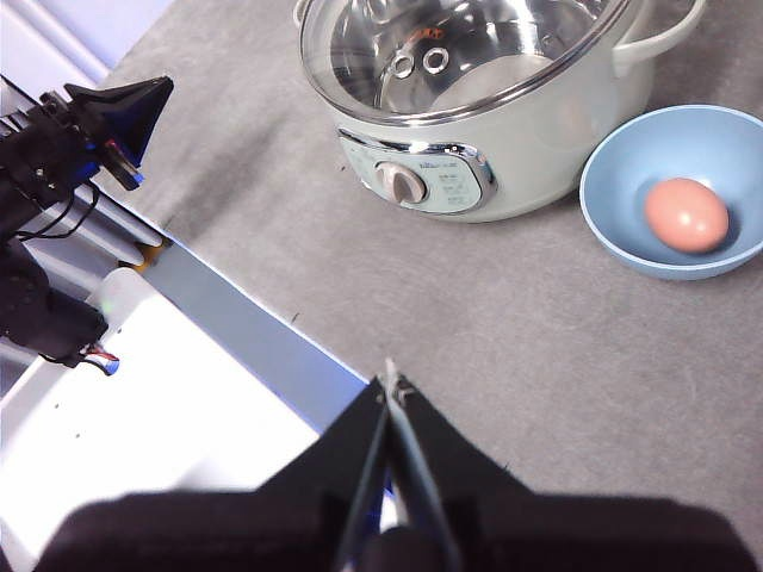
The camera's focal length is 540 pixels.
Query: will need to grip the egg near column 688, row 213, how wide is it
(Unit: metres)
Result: 0.058 metres.
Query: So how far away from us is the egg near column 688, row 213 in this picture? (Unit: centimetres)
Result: 34.1 centimetres.
